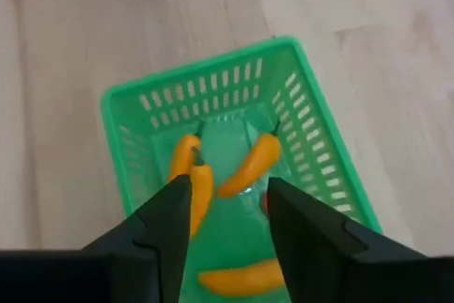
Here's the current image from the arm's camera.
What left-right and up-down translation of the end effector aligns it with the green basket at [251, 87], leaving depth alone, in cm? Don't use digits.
right: two centimetres, up: two centimetres
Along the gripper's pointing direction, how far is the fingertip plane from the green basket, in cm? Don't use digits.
ten centimetres
